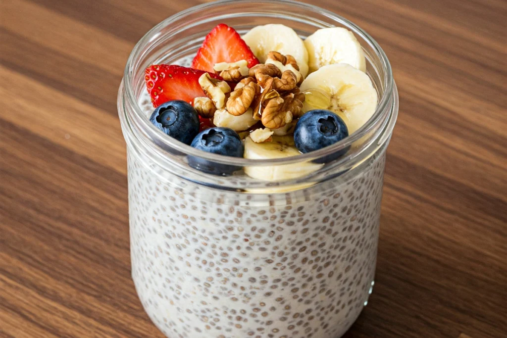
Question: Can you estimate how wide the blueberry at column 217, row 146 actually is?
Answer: 1.7cm

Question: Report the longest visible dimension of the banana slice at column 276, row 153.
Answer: 2.7cm

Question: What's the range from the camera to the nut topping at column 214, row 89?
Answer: 36.5cm

